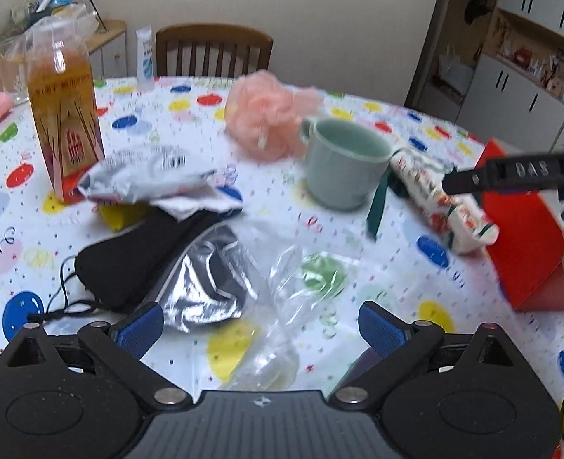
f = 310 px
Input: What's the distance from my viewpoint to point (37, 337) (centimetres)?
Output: 6.8 centimetres
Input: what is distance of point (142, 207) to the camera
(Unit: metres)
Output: 0.271 metres
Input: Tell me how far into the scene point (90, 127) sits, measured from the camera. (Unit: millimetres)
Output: 241 millimetres
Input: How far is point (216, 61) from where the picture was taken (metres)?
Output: 1.097 metres
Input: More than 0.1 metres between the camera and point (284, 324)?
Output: yes
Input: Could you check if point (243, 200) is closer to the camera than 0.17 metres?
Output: no
